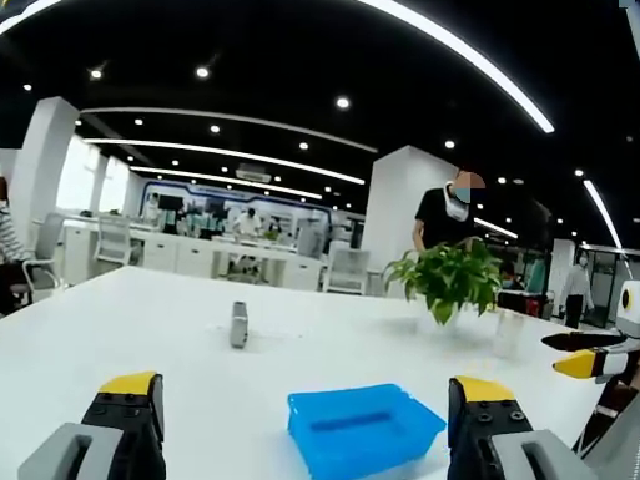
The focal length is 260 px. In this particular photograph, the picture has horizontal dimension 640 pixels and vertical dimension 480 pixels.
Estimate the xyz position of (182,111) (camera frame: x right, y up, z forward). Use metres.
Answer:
(-2.010, 1.943, 3.196)

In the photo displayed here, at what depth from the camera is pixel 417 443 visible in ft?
0.711

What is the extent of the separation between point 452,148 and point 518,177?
112.5 centimetres

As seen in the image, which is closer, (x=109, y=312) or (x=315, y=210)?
(x=109, y=312)

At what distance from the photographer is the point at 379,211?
3.697 m

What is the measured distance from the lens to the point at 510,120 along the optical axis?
213.9 cm

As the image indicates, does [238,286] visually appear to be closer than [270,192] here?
Yes

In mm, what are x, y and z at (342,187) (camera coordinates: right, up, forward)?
(465, 1075, 5333)

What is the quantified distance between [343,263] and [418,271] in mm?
2246

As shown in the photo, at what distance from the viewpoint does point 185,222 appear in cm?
496.5

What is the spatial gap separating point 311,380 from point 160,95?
395.4 centimetres

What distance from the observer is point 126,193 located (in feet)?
16.733

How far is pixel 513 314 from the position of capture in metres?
0.572

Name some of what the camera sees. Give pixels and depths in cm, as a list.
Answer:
- container (363,430): 28.1 cm

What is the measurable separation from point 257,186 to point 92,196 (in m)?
3.865

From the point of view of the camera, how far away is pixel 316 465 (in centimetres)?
18.0

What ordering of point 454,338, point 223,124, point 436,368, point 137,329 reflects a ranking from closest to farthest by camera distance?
1. point 137,329
2. point 436,368
3. point 454,338
4. point 223,124

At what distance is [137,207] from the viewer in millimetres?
5494
